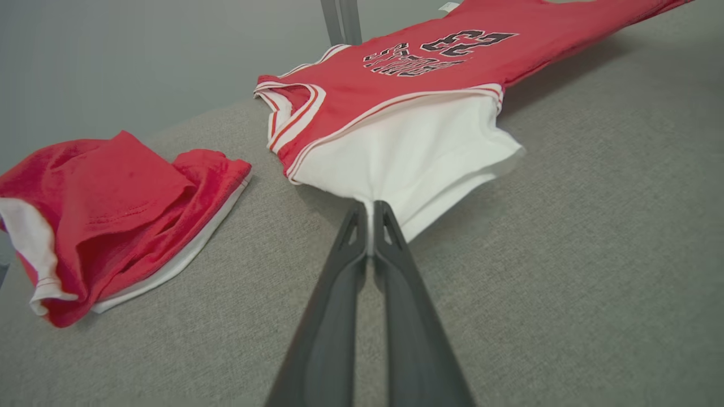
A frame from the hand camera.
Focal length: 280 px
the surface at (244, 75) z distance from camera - 61cm
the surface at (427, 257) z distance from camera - 18cm
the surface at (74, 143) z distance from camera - 26cm
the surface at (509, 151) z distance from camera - 14cm
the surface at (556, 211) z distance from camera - 19cm
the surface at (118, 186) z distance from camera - 21cm
